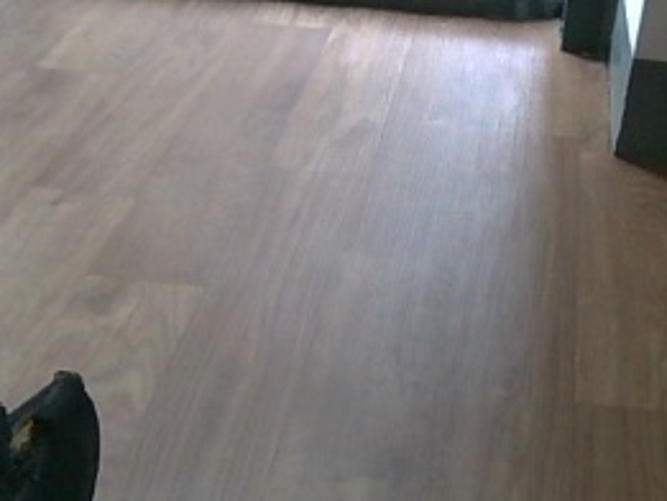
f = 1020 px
Find the depth of the point at (343, 195). In cm, please. Digits only.
Answer:
101.2
Estimate the camera's range to the point at (374, 295). In cm, please. Digits only.
Answer:
88.0
Identify the one closer to the camera: the point at (185, 187) or the point at (172, 90).
Answer:
point at (185, 187)
